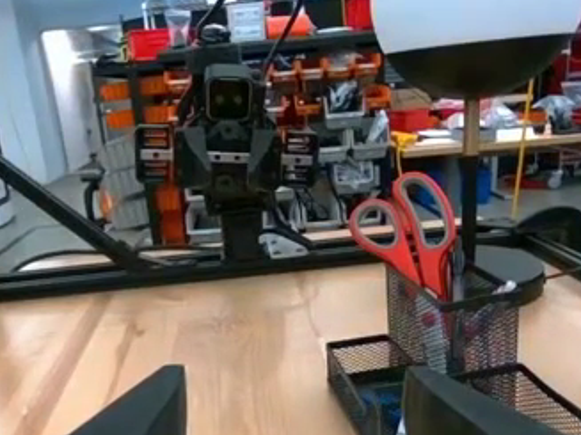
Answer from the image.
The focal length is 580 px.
- end effector lateral offset to the red-handled scissors seen at (421, 260): right: 12.6 centimeters
- gripper advance to level with the red-handled scissors seen at (421, 260): 31.1 centimeters
